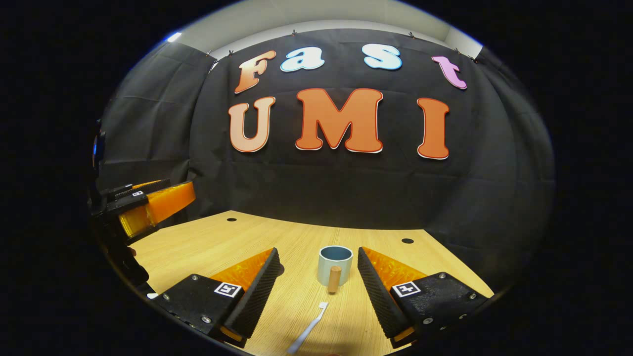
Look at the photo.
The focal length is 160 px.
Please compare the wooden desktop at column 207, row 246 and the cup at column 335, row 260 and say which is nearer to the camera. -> the cup
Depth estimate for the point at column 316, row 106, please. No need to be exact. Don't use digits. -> twenty-two inches
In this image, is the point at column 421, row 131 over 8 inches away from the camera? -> yep
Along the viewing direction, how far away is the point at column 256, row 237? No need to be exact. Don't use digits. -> twenty-one inches
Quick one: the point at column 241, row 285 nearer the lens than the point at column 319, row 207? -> yep
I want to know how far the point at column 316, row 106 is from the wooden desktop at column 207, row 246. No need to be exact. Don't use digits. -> twenty-eight inches
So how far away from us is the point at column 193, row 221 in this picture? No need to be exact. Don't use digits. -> twenty-three inches
